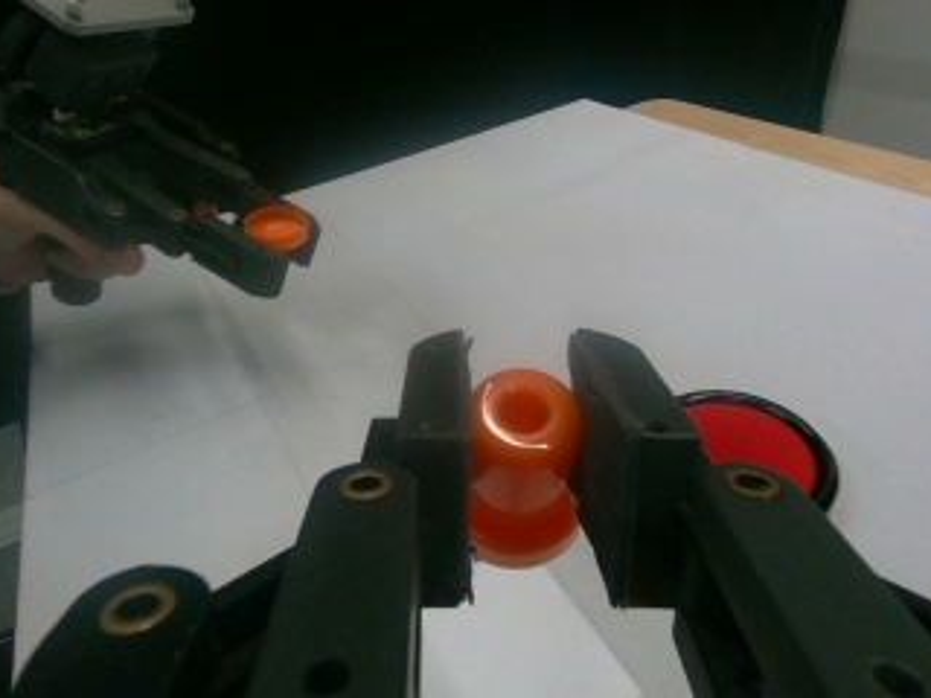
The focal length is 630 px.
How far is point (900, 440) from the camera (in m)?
0.23
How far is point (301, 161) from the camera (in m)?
0.69
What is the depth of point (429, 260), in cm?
39.3
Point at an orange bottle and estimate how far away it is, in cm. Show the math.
Location: (522, 405)
Endpoints: (522, 566), (527, 371)
Size in pixels = √((527 − 522)² + (566 − 371)²) = 195 px
True size ≈ 2.9 cm
Distance = focal length × true size ÷ size in pixels = 630 × 2.9 ÷ 195 = 9.4 cm
